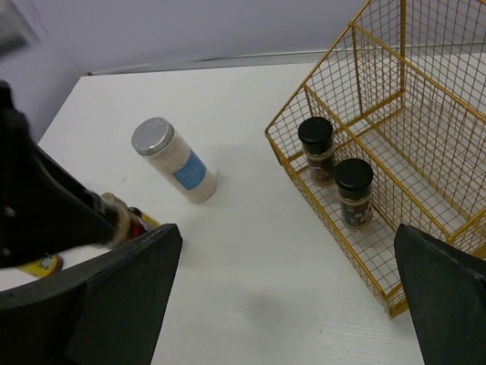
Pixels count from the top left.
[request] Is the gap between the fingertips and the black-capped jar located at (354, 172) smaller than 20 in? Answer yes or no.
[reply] Yes
